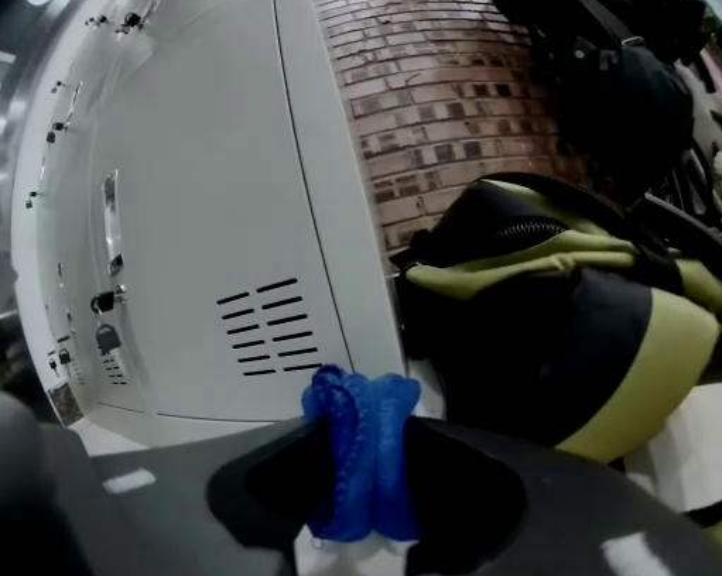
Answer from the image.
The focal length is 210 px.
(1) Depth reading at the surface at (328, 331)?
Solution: 12.6 cm
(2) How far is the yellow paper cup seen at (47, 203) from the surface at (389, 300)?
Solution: No yellow paper cup in view
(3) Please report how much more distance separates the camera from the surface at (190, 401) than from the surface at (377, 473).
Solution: 8.6 cm
